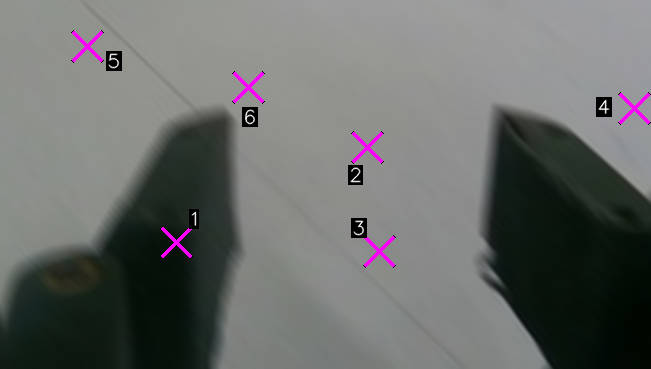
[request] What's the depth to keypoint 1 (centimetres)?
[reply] 7.5 centimetres.
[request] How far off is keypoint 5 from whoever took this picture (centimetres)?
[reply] 19.3 centimetres.
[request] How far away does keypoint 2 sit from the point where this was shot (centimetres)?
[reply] 18.4 centimetres.
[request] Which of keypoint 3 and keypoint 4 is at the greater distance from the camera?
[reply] Keypoint 4.
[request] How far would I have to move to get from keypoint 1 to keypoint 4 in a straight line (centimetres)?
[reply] 17.3 centimetres.
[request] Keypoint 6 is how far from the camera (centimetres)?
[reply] 19.1 centimetres.
